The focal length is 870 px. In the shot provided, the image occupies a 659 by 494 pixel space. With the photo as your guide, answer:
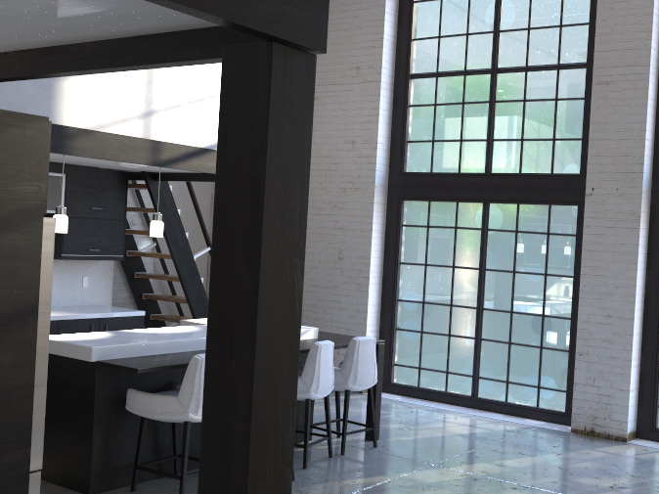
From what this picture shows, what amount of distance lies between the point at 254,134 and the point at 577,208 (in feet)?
23.2

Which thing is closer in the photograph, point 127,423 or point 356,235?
point 127,423

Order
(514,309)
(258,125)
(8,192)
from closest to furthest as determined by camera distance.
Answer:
(258,125) < (8,192) < (514,309)

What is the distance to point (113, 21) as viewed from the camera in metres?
2.29

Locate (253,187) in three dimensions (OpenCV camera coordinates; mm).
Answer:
(-172, -136, 1996)

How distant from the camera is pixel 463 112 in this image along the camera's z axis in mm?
9375

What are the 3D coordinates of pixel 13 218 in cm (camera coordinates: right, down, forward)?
(-129, -12, 364)

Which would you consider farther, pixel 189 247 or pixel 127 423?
pixel 189 247

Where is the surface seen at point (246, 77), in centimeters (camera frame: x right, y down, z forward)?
(-19, -39, 202)

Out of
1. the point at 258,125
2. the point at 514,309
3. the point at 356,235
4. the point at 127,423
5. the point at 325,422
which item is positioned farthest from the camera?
the point at 356,235

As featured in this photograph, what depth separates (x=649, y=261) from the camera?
802 centimetres

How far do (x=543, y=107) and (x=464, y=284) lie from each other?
2050mm

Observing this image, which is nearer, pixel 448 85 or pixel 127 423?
pixel 127 423

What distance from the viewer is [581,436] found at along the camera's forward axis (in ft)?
26.3

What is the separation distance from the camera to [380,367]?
7.51 meters

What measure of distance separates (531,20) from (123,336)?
5350 millimetres

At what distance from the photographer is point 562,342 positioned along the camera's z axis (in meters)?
8.62

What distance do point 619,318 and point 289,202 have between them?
6.57 metres

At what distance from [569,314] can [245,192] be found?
7.11m

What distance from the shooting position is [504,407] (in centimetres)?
893

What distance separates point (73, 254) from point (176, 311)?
232cm

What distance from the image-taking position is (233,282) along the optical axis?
203 centimetres

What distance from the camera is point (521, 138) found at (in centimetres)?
894
